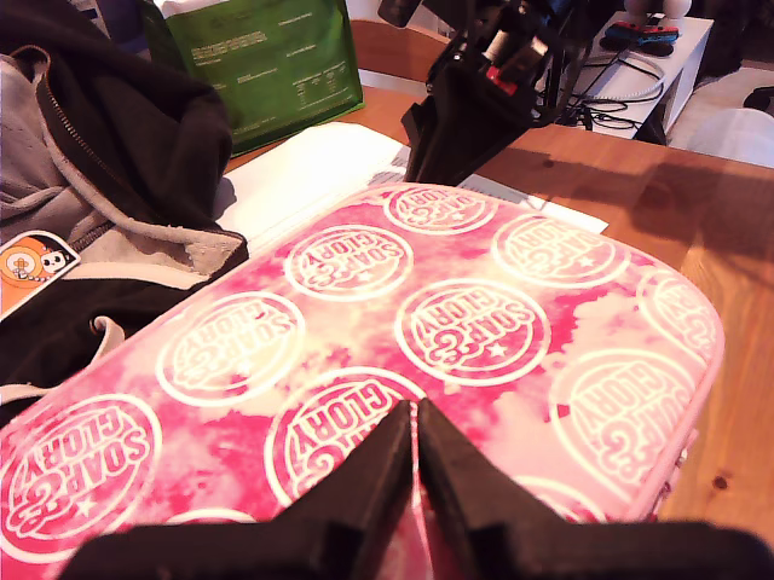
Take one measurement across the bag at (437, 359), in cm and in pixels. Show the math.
Physical size ≈ 23.8 cm
Endpoints: (46, 397), (723, 332)
Size in the image = √((723 - 46)² + (397 - 332)²) = 680 px
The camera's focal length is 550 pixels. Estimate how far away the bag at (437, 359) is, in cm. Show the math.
Depth = focal length · physical size / size in the image = 550 · 23.8 / 680 = 19.2 cm
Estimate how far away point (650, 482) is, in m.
0.153
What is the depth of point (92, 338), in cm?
31.6
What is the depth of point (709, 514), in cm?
24.2
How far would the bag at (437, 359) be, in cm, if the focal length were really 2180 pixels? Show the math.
Depth = focal length · physical size / size in the image = 2180 · 23.8 / 680 = 76.3 cm
